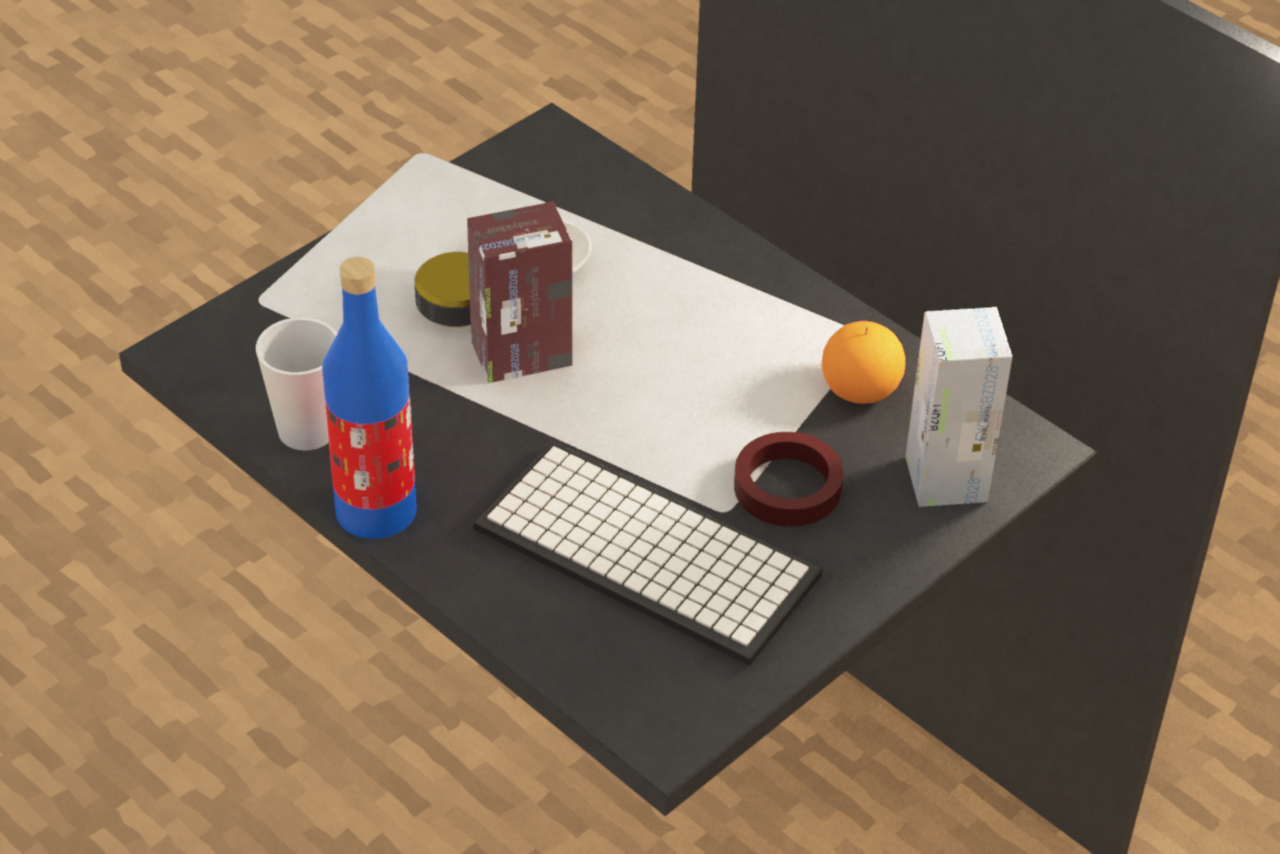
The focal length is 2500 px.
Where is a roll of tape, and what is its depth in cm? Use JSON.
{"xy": [787, 507], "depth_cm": 233.9}
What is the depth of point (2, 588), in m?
3.519
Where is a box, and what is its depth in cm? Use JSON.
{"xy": [521, 291], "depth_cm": 241.4}
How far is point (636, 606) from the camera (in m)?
2.271
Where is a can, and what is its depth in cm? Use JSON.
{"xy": [444, 289], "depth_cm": 253.1}
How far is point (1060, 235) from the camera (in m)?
2.694
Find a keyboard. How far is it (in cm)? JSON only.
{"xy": [649, 551], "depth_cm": 230.9}
